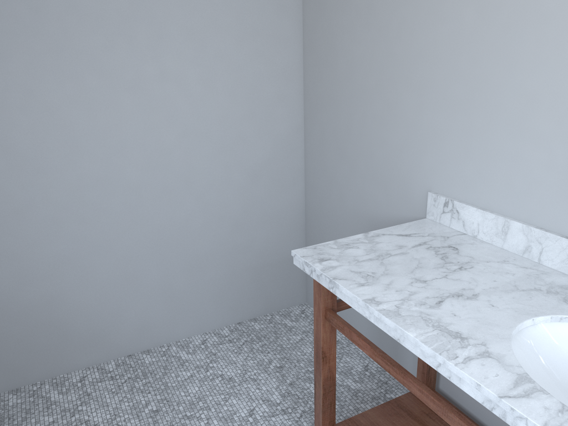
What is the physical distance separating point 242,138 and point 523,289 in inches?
63.4

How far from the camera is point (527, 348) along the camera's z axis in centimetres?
122

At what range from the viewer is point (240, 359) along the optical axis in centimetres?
257

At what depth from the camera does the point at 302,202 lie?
2876 mm

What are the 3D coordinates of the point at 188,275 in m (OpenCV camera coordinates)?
(-0.52, 0.34, 2.66)

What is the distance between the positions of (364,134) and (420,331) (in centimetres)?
124

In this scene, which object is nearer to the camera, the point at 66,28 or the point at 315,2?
the point at 66,28

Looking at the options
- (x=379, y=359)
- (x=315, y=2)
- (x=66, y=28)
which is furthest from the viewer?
(x=315, y=2)

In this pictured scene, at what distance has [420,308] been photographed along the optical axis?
131cm

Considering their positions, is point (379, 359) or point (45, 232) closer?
point (379, 359)

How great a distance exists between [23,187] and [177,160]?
70cm

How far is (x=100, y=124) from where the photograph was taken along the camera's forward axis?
224 centimetres

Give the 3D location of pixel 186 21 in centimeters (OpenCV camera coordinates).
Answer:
(-46, -89, 229)

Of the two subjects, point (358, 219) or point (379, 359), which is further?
point (358, 219)

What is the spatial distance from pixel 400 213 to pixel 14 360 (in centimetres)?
194

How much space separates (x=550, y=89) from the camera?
56.7 inches

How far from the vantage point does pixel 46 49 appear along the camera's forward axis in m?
2.05

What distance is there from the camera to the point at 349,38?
2.24 meters

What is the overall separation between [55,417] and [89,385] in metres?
0.23

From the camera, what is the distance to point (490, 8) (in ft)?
5.14

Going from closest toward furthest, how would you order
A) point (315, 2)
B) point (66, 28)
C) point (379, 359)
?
point (379, 359), point (66, 28), point (315, 2)

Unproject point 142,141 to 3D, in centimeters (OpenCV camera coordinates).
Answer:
(-68, -34, 235)

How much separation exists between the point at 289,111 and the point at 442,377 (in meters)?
1.52
